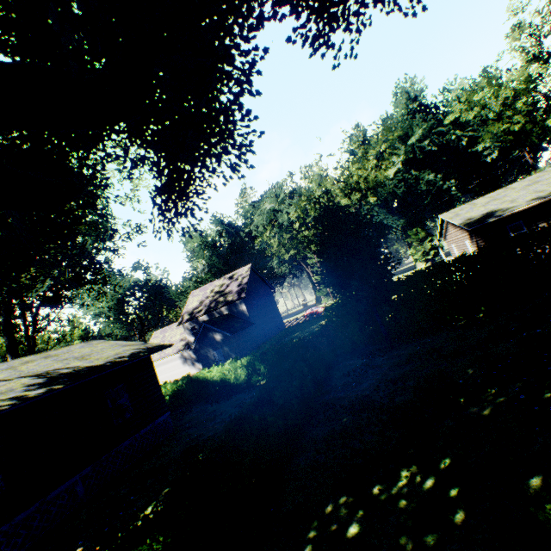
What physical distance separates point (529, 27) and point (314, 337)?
3862cm

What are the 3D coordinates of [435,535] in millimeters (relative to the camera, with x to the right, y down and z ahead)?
(2412, 3920, 4160)

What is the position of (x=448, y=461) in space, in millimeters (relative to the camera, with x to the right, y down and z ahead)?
(3412, 3666, 5418)

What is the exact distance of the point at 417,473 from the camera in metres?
5.60

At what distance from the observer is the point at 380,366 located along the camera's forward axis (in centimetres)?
1275

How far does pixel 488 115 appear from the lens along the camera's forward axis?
55531 millimetres

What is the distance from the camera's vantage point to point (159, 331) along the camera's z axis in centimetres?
4572

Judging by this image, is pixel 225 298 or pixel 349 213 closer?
pixel 349 213

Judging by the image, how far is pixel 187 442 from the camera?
12.8m

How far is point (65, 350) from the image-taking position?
1580cm

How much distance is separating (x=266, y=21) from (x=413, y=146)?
58765mm

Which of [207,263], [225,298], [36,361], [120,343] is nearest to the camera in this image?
[36,361]

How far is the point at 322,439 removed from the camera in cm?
850

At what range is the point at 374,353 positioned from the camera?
14.8 m

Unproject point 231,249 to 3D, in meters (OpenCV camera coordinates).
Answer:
(-12.63, -7.48, 78.50)

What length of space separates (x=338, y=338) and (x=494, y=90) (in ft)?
122

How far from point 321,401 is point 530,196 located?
2257 centimetres

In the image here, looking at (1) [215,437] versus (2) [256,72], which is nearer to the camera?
(2) [256,72]

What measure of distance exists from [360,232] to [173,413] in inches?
685

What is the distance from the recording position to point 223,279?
4097 cm

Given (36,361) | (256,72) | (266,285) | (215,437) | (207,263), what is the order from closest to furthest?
(256,72) → (215,437) → (36,361) → (266,285) → (207,263)

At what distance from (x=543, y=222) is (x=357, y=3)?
20962 mm

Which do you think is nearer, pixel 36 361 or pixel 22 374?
pixel 22 374
